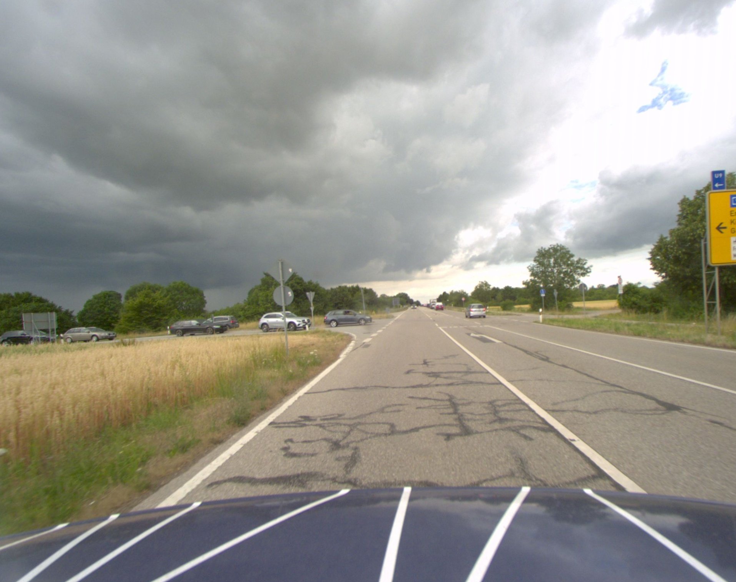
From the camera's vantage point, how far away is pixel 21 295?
62.8m

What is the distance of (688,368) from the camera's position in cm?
691

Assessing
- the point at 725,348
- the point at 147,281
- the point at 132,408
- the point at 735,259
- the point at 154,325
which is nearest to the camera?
the point at 132,408

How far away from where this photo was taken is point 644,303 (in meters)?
26.4

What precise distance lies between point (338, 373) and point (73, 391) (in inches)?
192

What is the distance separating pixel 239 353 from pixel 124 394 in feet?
19.2

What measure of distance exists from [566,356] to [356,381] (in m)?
6.11

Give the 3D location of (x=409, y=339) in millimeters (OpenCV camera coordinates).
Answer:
(2033, 2272, 15931)

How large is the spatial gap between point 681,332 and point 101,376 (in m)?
16.5

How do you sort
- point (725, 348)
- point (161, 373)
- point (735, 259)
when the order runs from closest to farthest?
point (161, 373) < point (725, 348) < point (735, 259)

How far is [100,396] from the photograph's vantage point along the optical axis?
561 centimetres

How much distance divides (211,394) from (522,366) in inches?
269

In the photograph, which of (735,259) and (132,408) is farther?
(735,259)

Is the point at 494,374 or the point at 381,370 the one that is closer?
the point at 494,374

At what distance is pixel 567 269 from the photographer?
1599 inches

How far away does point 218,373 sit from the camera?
769cm

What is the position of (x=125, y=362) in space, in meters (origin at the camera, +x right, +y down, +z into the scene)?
(-5.29, 1.61, 8.39)

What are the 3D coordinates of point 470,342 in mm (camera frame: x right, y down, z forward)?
(4167, 2085, 13491)

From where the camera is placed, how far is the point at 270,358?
9.97 m

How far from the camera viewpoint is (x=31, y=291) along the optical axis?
64190 mm

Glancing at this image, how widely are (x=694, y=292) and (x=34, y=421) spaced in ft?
98.7

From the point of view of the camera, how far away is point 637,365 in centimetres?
748

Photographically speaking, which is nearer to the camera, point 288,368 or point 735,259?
point 288,368
